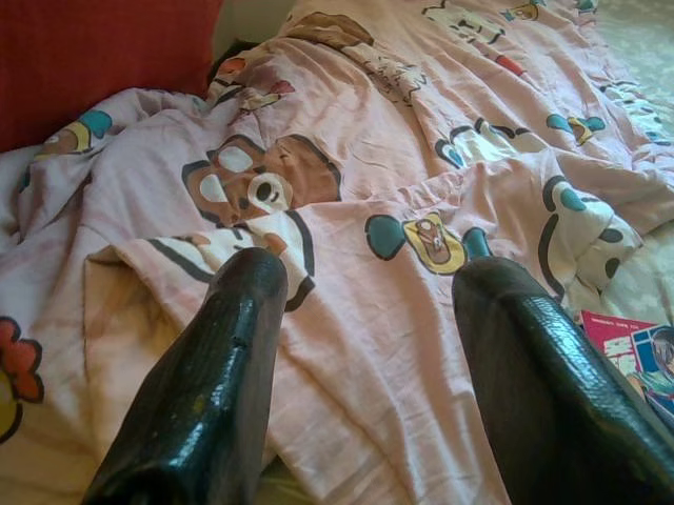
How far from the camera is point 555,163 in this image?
18.22 inches

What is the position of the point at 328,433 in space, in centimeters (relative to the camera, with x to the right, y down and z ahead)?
(-0.5, 12.3, 28.3)

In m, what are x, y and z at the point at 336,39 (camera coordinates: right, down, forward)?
(0.002, -0.381, 0.746)

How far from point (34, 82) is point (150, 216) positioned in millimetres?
157

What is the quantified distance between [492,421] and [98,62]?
0.484 metres

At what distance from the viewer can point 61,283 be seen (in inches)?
10.93

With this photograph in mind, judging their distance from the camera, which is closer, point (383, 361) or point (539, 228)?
point (383, 361)

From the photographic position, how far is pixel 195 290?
28.8cm

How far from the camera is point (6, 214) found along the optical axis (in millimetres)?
338

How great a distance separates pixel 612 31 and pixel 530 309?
4.131 feet

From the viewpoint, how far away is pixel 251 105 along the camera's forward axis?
58.5cm

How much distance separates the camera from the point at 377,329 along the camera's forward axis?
0.339m

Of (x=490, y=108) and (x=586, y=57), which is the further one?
(x=586, y=57)

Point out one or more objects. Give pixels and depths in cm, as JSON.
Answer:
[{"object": "blanket", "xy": [379, 179], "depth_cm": 49.6}]

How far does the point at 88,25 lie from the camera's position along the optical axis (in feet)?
1.232

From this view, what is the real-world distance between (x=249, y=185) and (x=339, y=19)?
1.742 ft

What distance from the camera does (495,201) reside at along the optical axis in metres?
0.453

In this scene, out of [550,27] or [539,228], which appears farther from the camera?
[550,27]
